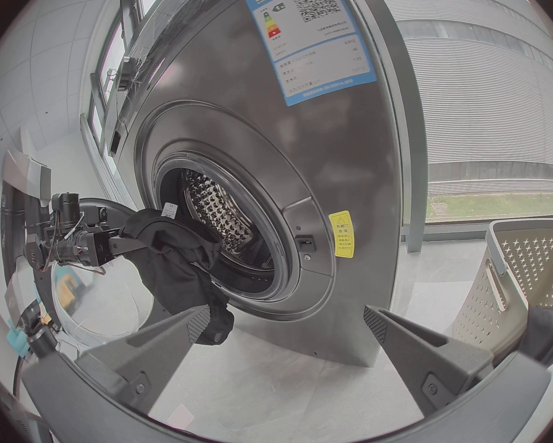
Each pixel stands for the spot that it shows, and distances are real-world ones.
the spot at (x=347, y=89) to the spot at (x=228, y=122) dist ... 11.0 cm
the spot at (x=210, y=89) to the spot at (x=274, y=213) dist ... 14.7 cm
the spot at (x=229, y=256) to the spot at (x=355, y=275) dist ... 36.3 cm
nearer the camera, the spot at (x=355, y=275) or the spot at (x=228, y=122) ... The spot at (x=228, y=122)
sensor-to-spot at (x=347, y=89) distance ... 8.8 cm
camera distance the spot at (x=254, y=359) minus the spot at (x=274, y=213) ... 28.2 cm
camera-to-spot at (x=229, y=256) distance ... 45.6 cm
